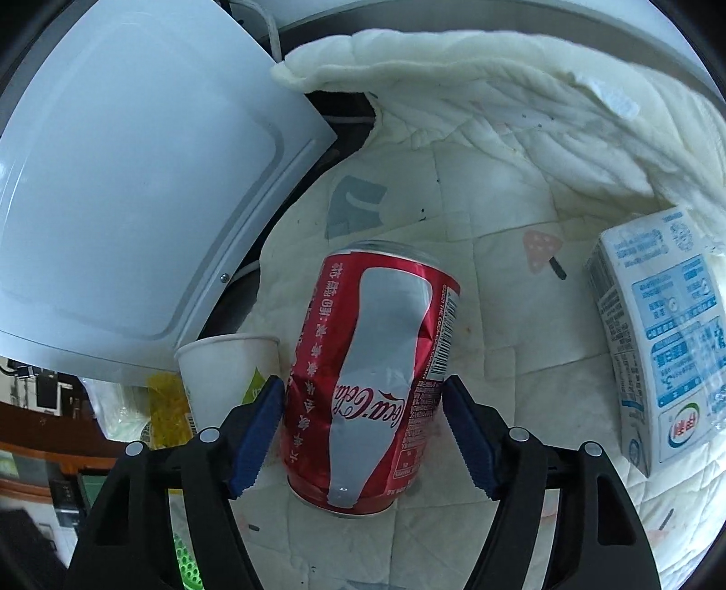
(1) How far back from the lens is the point at (470, 384)?
(A) 13.3 cm
(B) 6.1 cm
Solution: A
(2) How far back from the lens is the point at (464, 197)?
(A) 25.0 cm
(B) 15.5 cm
(C) 9.7 cm
(D) 6.0 cm
Solution: B
(3) How far back from the lens is the point at (163, 257)?
(A) 169.1 cm
(B) 16.7 cm
(C) 36.1 cm
(D) 78.1 cm
Solution: B
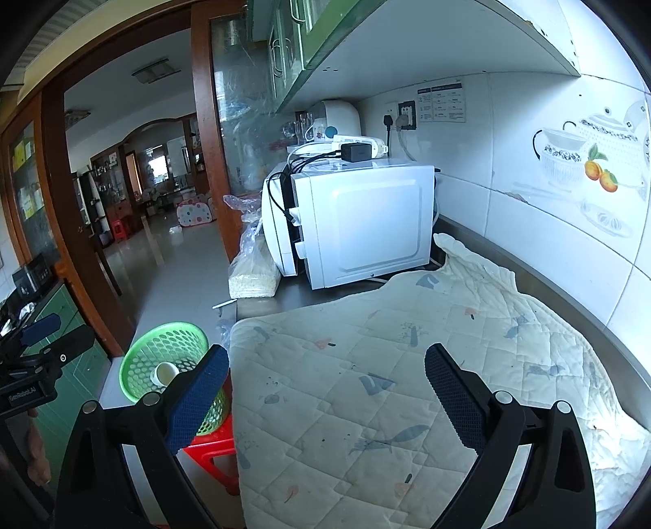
(4) How far back from the lens is the point at (266, 306)?
(A) 26.3 cm
(B) 53.6 cm
Solution: B
(5) How far back from the lens is the point at (501, 279)?
(A) 14.1 cm
(B) 8.9 cm
(C) 34.9 cm
(D) 22.2 cm
Solution: C
(6) How far back from the lens is the point at (317, 412)?
(A) 21.3 cm
(B) 64.8 cm
(C) 30.8 cm
(D) 44.7 cm
Solution: C
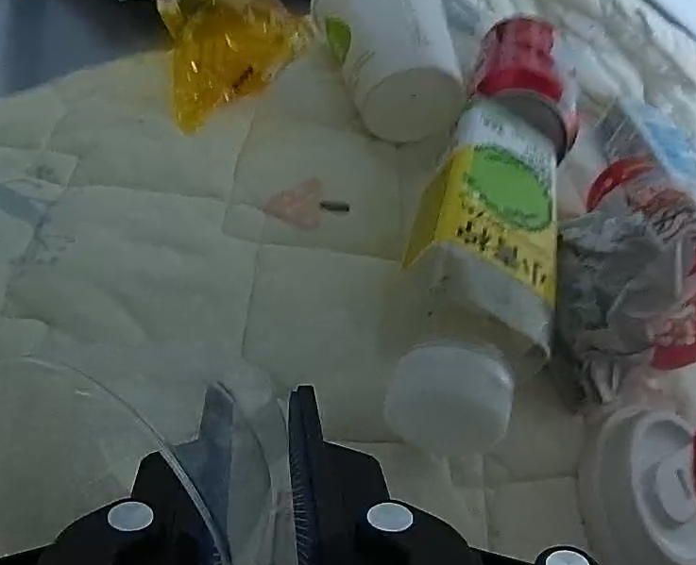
(7) How far back from the lens is the point at (372, 530)?
(A) 7.8 cm
(B) 14.0 cm
Solution: A
(8) How far back from the lens is the point at (178, 473)?
(A) 14.0 cm
(B) 8.5 cm
Solution: B
(9) How far back from the lens is the point at (120, 490)?
(A) 13.8 cm
(B) 29.5 cm
Solution: A
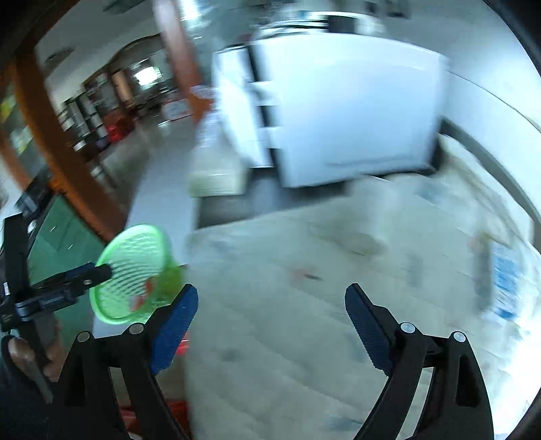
(10) How far back from the lens is the point at (414, 179)?
(A) 16.7 cm
(B) 29.7 cm
(C) 9.4 cm
(D) 5.3 cm
Solution: B
(11) How far back from the lens is the point at (273, 192)?
(A) 52.6 cm
(B) 36.1 cm
Solution: B
(12) How far back from the lens is the point at (393, 75)?
(A) 41.7 cm
(B) 19.6 cm
(C) 9.3 cm
Solution: B
